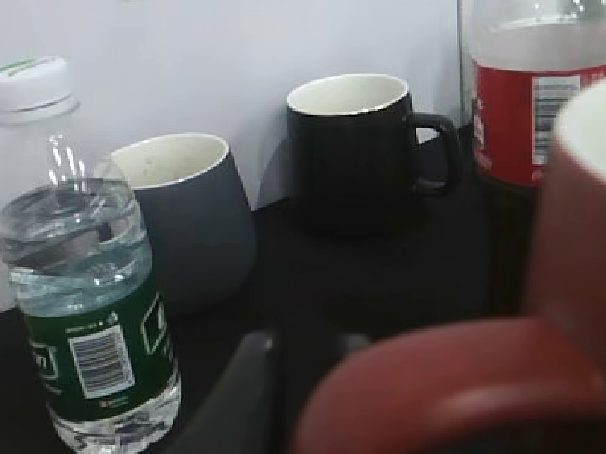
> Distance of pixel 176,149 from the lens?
45.0 cm
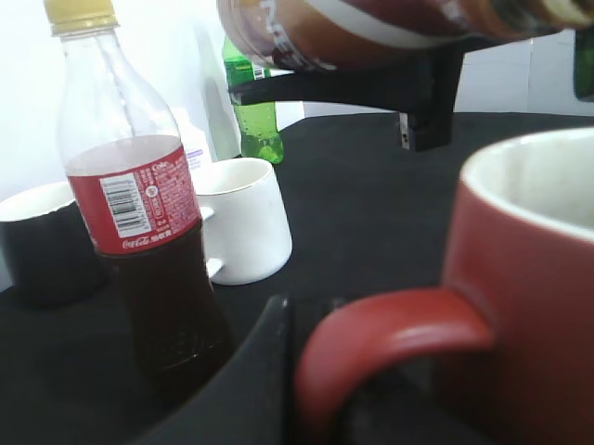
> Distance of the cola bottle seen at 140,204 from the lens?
21.7 cm
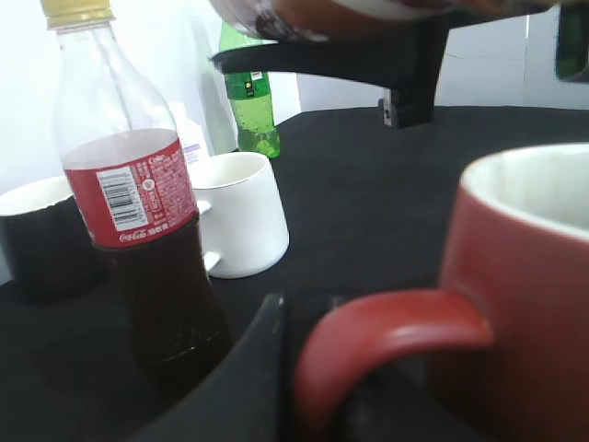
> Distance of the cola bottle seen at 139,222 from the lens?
22.0 cm
